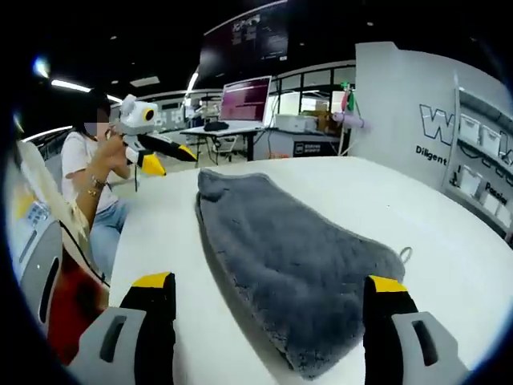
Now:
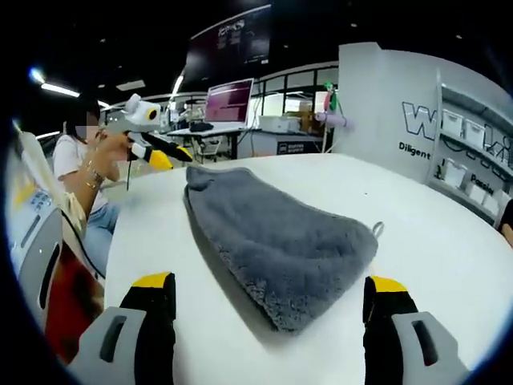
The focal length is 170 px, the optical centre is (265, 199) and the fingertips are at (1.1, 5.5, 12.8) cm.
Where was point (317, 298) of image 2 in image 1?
[342, 343]
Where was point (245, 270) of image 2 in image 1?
[266, 312]
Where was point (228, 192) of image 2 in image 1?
[244, 202]
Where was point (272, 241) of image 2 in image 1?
[295, 267]
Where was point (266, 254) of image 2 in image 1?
[289, 288]
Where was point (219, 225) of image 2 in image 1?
[234, 249]
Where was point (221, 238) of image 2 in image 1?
[237, 266]
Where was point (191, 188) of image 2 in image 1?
[204, 197]
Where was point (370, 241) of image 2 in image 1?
[398, 269]
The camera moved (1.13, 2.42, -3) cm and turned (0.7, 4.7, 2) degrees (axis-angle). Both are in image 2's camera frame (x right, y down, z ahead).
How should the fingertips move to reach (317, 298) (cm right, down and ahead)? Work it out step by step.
Match in image 1: (342, 343)
Lens distortion: too large to triangulate
Estimated depth: about 11.2 cm
Right of the camera: about 4.1 cm
Down from the camera: about 7.7 cm
Offset = (right, down, depth) - fingertips = (4.1, 7.7, 11.2) - (1.1, 5.5, 12.8) = (3.0, 2.2, -1.6) cm
Would the fingertips close on that exact spot? no
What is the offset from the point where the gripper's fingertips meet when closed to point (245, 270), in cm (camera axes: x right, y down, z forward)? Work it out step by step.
Match in image 1: (266, 312)
Lens distortion: too large to triangulate
Estimated depth: about 13.3 cm
Right of the camera: about -1.7 cm
Down from the camera: about 5.9 cm
Offset = (right, down, depth) - fingertips = (-1.7, 5.9, 13.3) - (1.1, 5.5, 12.8) = (-2.8, 0.4, 0.5) cm
Would the fingertips close on that exact spot? maybe
